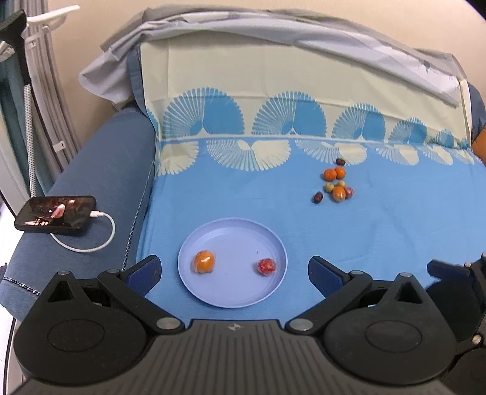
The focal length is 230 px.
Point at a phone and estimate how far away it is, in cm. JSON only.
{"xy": [56, 214], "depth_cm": 27.5}
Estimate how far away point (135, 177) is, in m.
0.483
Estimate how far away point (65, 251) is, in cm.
25.1
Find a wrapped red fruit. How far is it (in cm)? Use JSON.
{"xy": [266, 266], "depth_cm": 38.6}
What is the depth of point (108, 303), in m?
0.082
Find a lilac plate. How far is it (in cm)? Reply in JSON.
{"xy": [237, 299], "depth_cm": 36.1}
